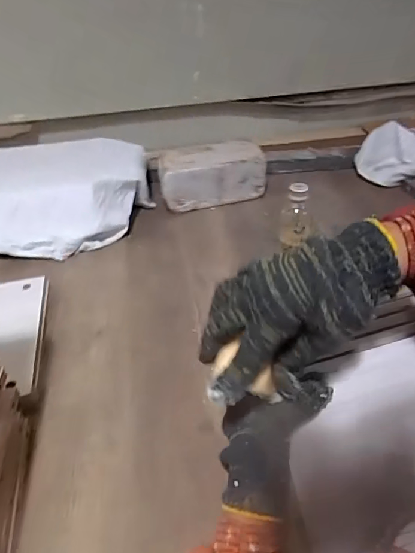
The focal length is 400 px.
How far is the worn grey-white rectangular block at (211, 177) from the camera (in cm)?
92.8
